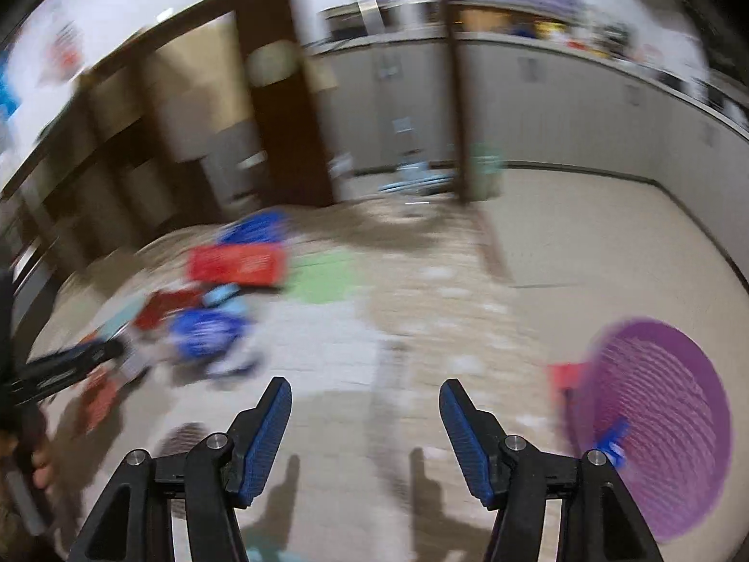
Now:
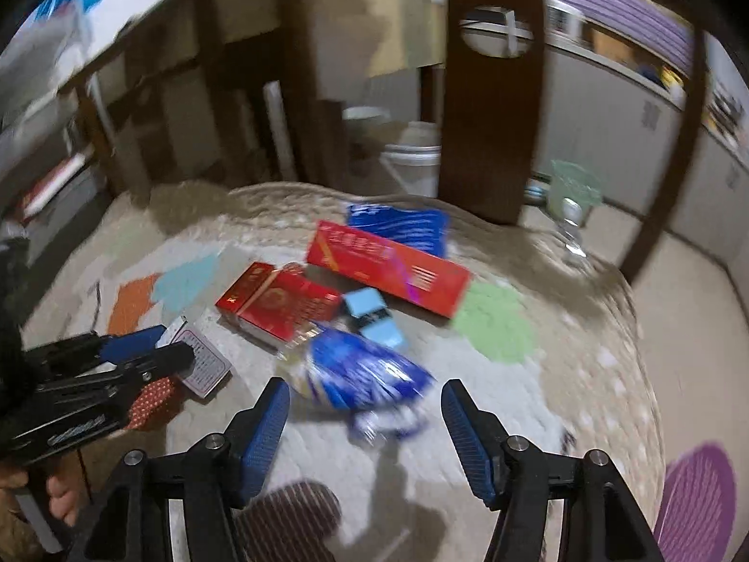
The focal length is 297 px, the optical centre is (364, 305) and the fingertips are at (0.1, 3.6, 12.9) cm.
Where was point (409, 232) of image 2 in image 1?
[252, 234]
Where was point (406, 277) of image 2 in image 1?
[246, 266]
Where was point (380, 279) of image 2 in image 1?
[231, 273]
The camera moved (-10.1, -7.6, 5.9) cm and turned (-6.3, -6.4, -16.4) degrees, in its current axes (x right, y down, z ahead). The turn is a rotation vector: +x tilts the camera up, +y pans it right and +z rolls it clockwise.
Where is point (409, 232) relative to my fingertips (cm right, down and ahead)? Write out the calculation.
Same point in image 1: (252, 234)
Lens distortion: too large to triangulate
Depth by eye ≈ 24.8 cm
Right of the camera ≈ 3.9 cm
Down from the camera ≈ -6.3 cm
From the fingertips = (right, down, depth) - fingertips = (3.9, -6.3, 24.8) - (0.1, 3.6, 12.9) = (3.8, -9.9, 11.9) cm
Between the fingers? no
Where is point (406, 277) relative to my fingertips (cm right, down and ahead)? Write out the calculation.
Same point in image 1: (246, 266)
Lens distortion: too large to triangulate
Depth by eye ≈ 22.3 cm
Right of the camera = (x - centre x) × depth / focal length = (406 - 364) × 22.3 / 297 = 3.2 cm
Down from the camera = (y - centre y) × depth / focal length = (277 - 305) × 22.3 / 297 = -2.1 cm
From the fingertips = (right, down, depth) - fingertips = (3.2, -2.1, 22.3) - (0.1, 3.6, 12.9) = (3.1, -5.7, 9.4) cm
Between the fingers? no
